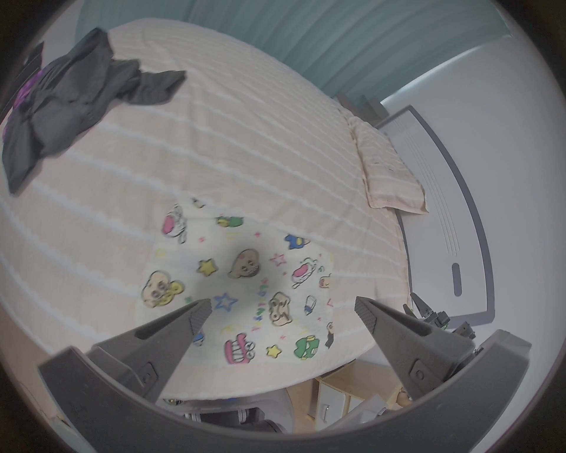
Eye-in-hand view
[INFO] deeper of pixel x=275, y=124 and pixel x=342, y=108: pixel x=342, y=108
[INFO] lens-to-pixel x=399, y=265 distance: 634mm
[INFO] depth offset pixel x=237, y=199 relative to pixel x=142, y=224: 94mm
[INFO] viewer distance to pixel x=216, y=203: 236mm
